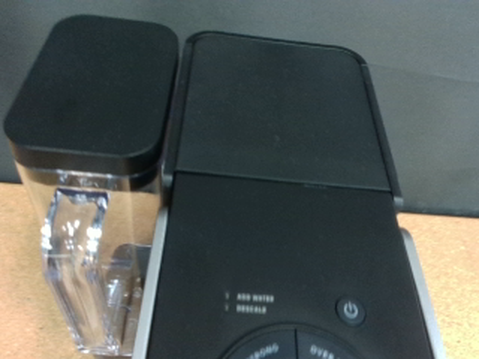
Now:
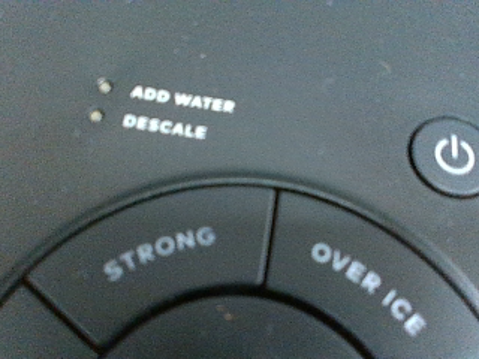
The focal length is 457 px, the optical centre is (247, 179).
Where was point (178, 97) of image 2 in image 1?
[253, 296]
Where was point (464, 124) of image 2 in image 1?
[352, 297]
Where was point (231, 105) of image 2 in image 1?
[272, 298]
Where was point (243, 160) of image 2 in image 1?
[281, 319]
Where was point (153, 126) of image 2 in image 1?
[247, 309]
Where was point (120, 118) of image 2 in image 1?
[235, 307]
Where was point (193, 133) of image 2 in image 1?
[261, 310]
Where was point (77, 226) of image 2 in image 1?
[231, 349]
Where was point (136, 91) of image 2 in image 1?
[238, 295]
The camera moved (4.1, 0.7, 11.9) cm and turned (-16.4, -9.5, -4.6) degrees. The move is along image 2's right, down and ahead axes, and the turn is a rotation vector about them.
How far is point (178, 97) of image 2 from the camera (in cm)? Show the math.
In image 1: (253, 296)
Lens distortion: small
Corrected for the turn = (253, 296) rotated by (16.4, 9.5, 4.6) degrees = (325, 166)
Shift in x = 325 - 178 = 147 px
Pixels from centre = 325 - 247 = 78 px
Depth = (focal length * move right - pixels from centre * move ahead) / shift = (457 * 4.1 - 78 * 11.9) / 147 = (1873.7 - 928.2) / 147 = 945.5 / 147 = 6.4 cm
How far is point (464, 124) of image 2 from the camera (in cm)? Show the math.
In image 1: (352, 297)
Lens distortion: small
Corrected for the turn = (352, 297) rotated by (16.4, 9.5, 4.6) degrees = (426, 177)
Shift in y = 177 - 124 = 53 px
Pixels from centre = 177 - 179 = -2 px
Depth = (focal length * move down - pixels from centre * move ahead) / shift = (457 * 0.7 - (-2) * 11.9) / 53 = (319.9 - (-23.8)) / 53 = 343.7 / 53 = 6.5 cm
